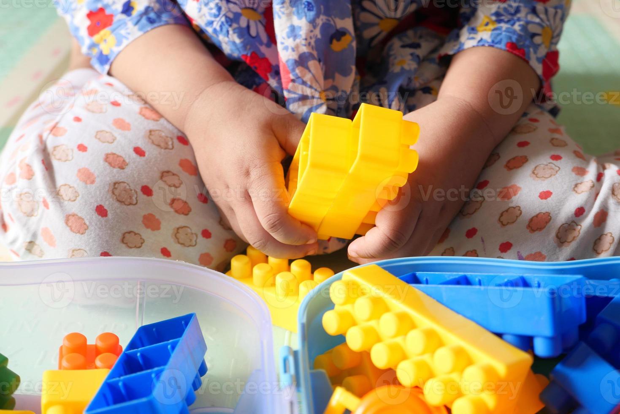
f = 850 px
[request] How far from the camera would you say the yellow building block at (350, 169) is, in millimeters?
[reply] Its depth is about 357 millimeters.
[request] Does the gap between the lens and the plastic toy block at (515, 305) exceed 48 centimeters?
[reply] No.
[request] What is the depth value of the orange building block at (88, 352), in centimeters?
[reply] Maybe 38 centimeters.
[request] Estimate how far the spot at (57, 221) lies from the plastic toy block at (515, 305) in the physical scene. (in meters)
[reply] About 0.23 meters apart.
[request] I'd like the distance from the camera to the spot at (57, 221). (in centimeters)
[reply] Roughly 43 centimeters from the viewpoint.
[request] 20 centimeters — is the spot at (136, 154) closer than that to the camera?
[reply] No.
